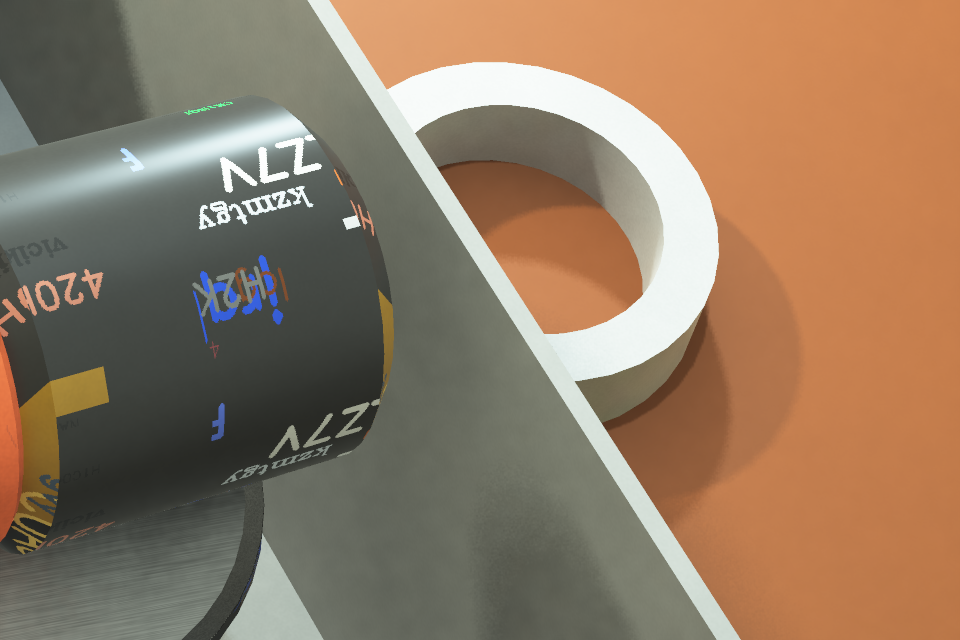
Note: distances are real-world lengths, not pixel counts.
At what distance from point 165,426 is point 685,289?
0.868 feet

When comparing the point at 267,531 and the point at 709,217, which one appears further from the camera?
the point at 709,217

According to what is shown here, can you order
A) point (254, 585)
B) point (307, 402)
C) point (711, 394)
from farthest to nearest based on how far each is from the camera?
1. point (711, 394)
2. point (254, 585)
3. point (307, 402)

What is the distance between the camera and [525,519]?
2.381 ft

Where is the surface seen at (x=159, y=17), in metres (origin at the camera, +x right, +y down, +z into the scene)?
(-0.076, -0.072, 0.819)

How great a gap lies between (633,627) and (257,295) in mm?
102

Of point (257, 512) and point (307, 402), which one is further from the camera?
point (257, 512)

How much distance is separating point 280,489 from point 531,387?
151 mm

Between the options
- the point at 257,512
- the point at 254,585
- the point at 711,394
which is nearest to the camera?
the point at 257,512

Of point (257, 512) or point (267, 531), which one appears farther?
point (267, 531)

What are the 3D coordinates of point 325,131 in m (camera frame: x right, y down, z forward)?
(-0.034, -0.041, 0.755)

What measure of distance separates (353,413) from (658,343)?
21.0cm

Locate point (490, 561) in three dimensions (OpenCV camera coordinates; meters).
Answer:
(0.002, 0.052, 0.747)

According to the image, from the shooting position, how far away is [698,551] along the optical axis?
0.887m

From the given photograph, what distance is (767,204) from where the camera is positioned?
3.152 feet

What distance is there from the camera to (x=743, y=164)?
96.8 centimetres

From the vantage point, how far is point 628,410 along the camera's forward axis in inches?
35.78

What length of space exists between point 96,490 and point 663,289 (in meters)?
0.269

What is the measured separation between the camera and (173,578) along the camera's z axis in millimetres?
740

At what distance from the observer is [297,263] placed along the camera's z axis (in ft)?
2.228

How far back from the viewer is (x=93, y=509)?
0.673m

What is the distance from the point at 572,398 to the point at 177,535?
0.101 m

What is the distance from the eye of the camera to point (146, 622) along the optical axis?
73.8cm
